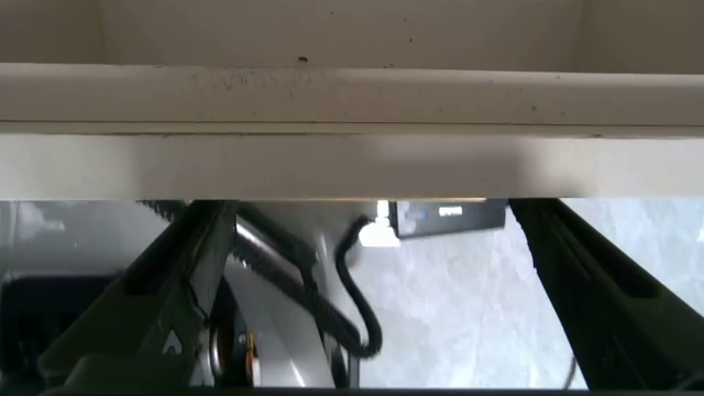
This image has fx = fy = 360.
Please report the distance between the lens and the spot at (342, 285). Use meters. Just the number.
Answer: 0.709
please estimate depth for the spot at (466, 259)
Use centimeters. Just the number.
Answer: 72.6
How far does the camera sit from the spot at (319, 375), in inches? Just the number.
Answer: 20.0
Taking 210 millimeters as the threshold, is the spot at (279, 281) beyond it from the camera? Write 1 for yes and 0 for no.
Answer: 1
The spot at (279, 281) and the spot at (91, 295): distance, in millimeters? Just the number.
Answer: 234
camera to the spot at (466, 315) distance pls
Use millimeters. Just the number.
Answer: 777
